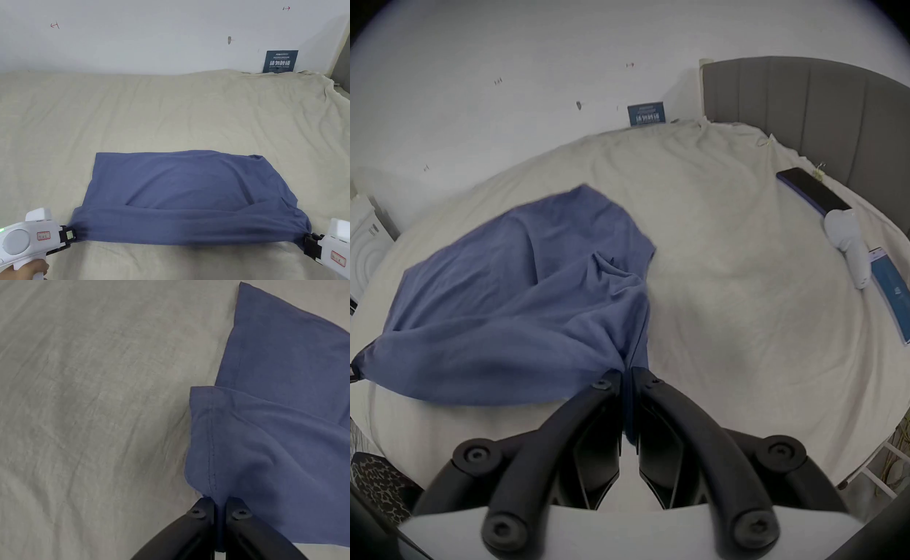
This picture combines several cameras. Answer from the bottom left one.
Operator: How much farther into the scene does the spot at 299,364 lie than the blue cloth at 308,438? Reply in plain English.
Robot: Something like 50 mm.
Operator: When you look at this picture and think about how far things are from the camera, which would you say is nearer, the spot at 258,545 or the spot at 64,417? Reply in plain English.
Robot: The spot at 258,545 is closer to the camera.
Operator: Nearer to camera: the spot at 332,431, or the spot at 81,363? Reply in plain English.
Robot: Closer: the spot at 332,431
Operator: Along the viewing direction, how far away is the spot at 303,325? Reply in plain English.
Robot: About 262 mm from the camera.
